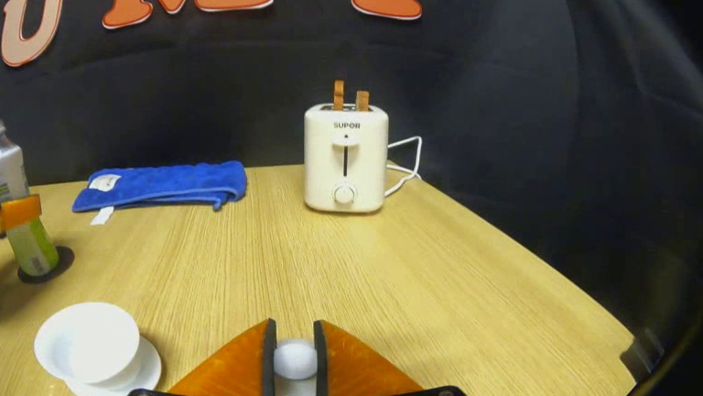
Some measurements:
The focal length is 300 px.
Can you measure the surface at 368,25 to the surface at 137,113? No need to be exact.
533 millimeters

Give an estimate of the distance between the surface at 270,274 and the surface at 397,168. No need to be exact.
454 millimeters

How far off is the surface at 397,168 from whoever took this picture? No need to be exact.
664 millimeters

I want the one farther from the camera, the surface at 368,25 or the surface at 358,204.
The surface at 368,25

